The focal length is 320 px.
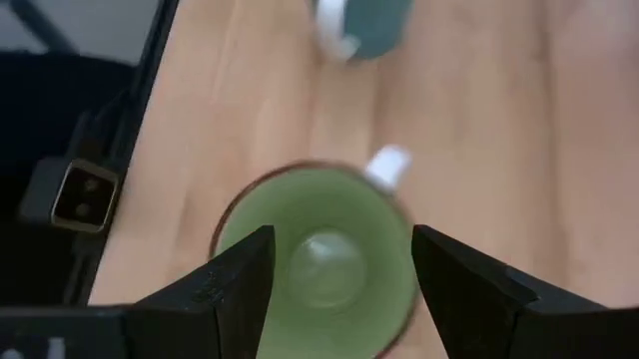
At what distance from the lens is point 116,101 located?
0.919 ft

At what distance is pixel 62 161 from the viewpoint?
20.8 cm

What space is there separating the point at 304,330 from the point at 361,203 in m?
0.059

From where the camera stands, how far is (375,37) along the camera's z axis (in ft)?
0.815

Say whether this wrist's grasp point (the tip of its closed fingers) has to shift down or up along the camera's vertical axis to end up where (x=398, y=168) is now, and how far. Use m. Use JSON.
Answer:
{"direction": "up", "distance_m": 0.025}

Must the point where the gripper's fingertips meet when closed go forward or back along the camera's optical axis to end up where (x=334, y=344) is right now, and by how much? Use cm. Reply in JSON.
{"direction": "forward", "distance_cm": 1.8}

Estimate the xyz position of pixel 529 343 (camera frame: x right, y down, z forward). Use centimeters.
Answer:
(3.8, 2.9, 5.6)

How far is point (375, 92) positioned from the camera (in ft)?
0.864

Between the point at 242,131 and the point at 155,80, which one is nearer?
the point at 242,131

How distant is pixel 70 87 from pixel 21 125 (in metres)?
0.052

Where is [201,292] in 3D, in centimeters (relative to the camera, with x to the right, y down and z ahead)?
(-2.2, 2.1, 6.2)

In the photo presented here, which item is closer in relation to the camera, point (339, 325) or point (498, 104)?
point (339, 325)

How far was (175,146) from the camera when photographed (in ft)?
0.869

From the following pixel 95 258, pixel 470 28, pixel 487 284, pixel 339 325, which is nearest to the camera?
pixel 487 284

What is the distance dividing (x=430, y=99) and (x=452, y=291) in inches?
8.19

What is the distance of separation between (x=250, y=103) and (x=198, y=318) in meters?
0.239

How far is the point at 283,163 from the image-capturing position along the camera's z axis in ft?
0.828

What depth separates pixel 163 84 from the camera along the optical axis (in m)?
0.284

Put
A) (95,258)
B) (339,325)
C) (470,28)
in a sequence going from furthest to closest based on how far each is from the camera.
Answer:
(470,28), (95,258), (339,325)

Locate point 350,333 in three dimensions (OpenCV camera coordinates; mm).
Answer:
(14, 61, 129)

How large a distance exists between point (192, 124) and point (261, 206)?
16.2cm

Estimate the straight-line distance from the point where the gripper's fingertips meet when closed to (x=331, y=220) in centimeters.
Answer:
4.0

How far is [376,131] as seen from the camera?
254 mm

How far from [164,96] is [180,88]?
0.050 ft

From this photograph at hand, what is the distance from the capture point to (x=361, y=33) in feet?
0.788

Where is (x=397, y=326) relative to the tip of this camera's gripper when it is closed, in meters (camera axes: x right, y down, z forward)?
(0.020, 0.037, 0.013)
